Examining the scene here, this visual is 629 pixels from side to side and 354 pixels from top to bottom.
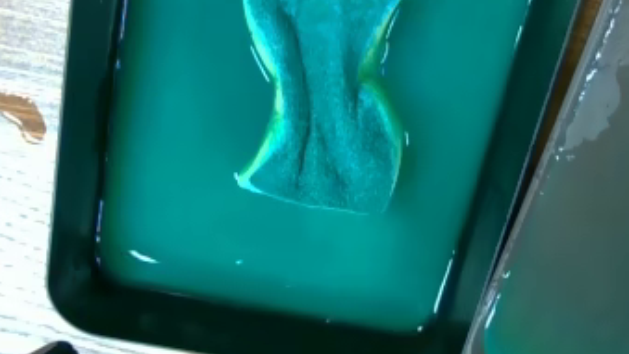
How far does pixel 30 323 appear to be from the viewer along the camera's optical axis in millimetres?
326

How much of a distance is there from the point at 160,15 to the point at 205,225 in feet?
0.324

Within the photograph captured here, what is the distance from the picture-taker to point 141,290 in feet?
1.018

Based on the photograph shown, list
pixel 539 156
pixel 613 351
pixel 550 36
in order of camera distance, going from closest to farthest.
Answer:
1. pixel 550 36
2. pixel 539 156
3. pixel 613 351

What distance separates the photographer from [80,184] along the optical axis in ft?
0.913

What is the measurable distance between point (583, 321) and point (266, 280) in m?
0.168

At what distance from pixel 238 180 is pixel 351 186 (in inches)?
2.45

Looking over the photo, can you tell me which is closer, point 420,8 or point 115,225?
point 420,8

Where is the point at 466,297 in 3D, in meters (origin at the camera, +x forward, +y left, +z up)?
(0.295, -0.076, -0.060)

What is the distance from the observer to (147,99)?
11.00 inches

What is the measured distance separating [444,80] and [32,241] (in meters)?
0.212

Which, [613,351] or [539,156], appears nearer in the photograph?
[539,156]

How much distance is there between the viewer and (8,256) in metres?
0.313

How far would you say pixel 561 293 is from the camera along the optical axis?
302mm

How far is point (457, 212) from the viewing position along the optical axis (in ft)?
0.943

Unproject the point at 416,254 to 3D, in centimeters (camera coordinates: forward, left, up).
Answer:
(29.7, -5.1, -3.9)

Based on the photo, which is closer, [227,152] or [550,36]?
[550,36]

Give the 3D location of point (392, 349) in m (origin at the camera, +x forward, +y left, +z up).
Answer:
(0.309, -0.041, -0.089)

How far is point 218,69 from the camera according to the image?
0.273 metres

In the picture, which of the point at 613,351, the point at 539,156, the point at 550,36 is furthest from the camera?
the point at 613,351

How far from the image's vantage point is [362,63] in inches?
9.47

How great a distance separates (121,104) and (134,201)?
0.046 m

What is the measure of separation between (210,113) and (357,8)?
0.088 m
